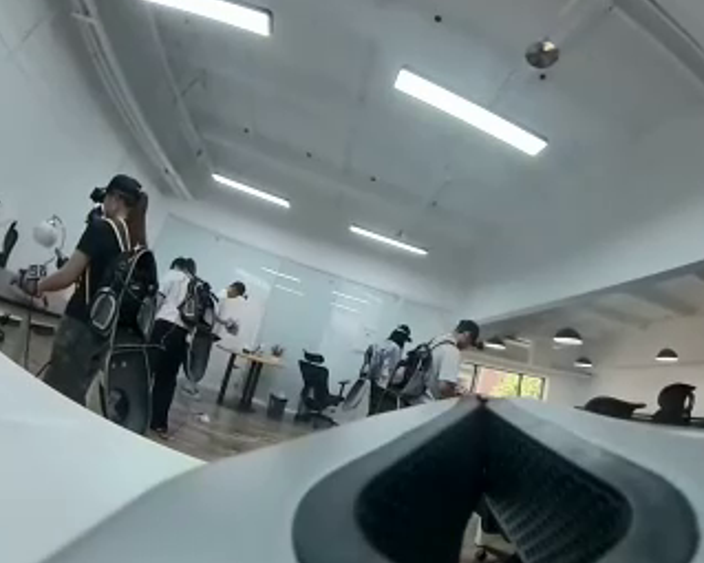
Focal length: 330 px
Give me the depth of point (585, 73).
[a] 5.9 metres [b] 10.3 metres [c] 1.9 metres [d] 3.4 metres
[c]

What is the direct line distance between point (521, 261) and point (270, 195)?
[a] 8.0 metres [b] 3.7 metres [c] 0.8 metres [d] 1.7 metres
[b]

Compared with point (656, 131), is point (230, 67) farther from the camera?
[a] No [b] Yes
[b]

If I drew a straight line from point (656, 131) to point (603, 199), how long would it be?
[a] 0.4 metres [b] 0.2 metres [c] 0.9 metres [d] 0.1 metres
[c]

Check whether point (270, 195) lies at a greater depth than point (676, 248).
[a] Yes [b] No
[a]

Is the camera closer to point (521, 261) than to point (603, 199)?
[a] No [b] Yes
[a]

